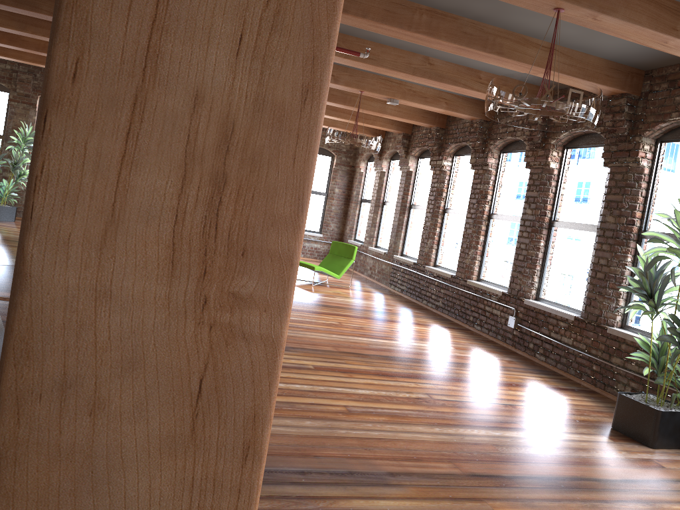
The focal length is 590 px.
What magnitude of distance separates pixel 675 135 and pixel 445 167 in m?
4.63

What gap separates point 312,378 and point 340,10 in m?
4.49

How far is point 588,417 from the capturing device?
515 cm

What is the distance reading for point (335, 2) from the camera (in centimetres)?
66

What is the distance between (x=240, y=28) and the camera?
63 centimetres

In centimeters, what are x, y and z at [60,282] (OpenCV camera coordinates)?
(-29, 6, 60)

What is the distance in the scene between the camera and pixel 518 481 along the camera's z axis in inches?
140

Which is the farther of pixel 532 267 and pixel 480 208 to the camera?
pixel 480 208

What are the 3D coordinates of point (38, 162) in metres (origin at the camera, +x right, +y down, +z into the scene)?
(-0.30, -0.07, 0.59)

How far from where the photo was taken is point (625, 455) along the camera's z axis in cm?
432

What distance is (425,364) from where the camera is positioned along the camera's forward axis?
19.8 ft

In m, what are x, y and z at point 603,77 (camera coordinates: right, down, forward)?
(2.69, -1.54, 6.00)

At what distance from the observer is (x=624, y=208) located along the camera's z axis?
20.4 feet

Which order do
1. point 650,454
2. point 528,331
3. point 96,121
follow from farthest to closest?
point 528,331
point 650,454
point 96,121

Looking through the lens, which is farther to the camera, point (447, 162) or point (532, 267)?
point (447, 162)

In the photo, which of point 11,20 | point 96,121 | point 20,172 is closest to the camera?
point 96,121

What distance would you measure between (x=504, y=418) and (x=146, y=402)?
455cm

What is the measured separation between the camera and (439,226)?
10.3 m

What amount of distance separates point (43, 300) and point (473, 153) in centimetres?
901

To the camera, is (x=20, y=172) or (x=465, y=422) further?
(x=20, y=172)

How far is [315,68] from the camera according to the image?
0.66 m

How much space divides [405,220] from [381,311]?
10.6ft

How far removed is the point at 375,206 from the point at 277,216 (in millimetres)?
12585
